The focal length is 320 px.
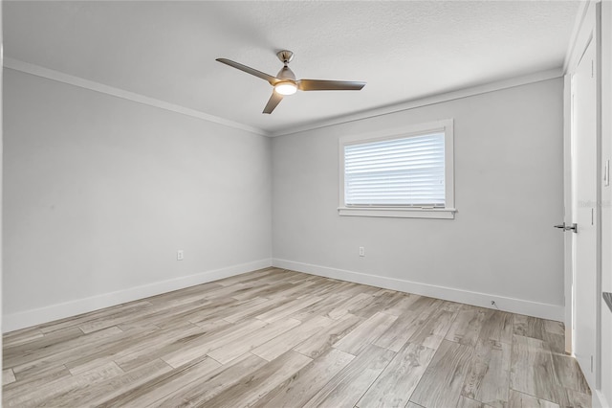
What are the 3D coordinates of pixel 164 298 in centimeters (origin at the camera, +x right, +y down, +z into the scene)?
(-166, 111, 373)

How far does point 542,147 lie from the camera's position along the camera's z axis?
3082mm

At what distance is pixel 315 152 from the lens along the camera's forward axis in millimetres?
4887

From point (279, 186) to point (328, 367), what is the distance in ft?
11.5

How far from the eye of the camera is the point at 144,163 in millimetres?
3773

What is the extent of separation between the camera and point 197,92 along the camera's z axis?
3596 millimetres

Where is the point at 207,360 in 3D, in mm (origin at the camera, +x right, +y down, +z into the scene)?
(-719, 1147, 2330)

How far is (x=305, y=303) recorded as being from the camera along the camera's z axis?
356 cm

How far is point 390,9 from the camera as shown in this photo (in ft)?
7.06

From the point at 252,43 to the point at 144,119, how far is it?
1.94 m

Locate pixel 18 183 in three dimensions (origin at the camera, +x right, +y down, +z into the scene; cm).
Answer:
(-261, -19, 289)

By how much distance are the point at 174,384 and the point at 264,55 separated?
2577 mm

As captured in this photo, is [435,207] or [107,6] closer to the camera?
[107,6]

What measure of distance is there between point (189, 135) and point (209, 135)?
31 cm

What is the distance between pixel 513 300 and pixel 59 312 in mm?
4494

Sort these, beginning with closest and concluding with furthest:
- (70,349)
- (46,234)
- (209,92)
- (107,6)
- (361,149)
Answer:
(107,6) < (70,349) < (46,234) < (209,92) < (361,149)

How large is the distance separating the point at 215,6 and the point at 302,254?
3.65m

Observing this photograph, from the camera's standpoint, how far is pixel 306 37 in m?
2.47

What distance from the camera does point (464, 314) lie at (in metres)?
3.17

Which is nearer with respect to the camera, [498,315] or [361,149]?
[498,315]

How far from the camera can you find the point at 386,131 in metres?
4.09

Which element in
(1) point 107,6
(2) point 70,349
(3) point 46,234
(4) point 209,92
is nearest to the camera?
(1) point 107,6

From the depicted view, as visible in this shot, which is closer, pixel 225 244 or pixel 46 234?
pixel 46 234
